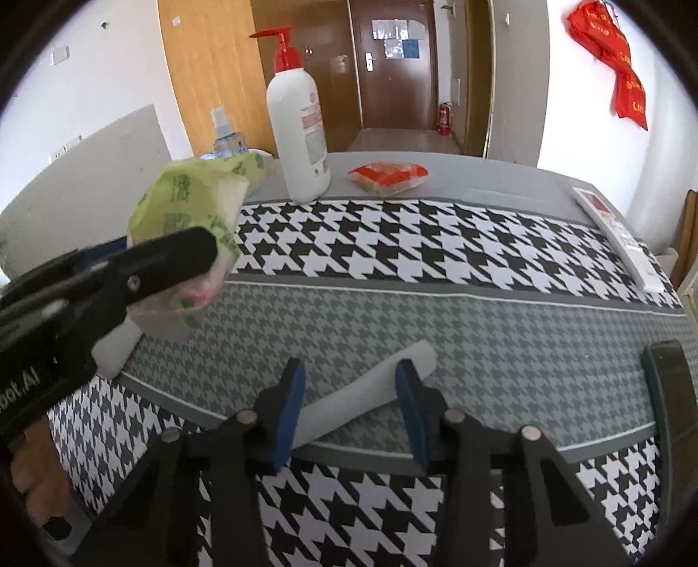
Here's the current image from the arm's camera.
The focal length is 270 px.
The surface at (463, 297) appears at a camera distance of 16.6 centimetres.
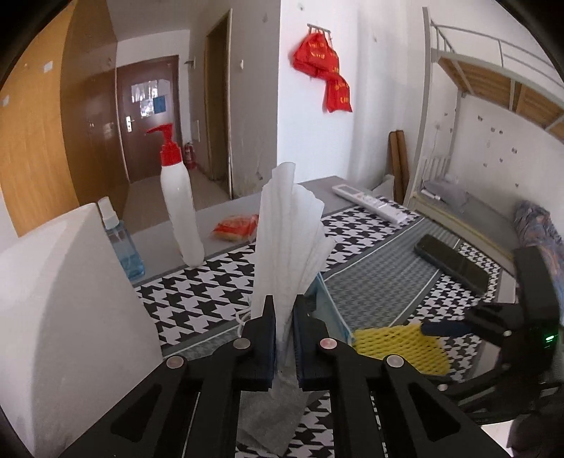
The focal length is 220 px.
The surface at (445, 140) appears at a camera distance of 151.5 centimetres.
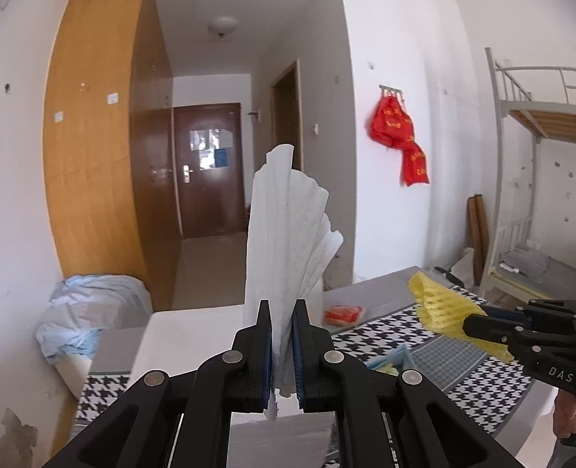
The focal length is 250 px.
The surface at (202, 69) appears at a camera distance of 299.4 centimetres.
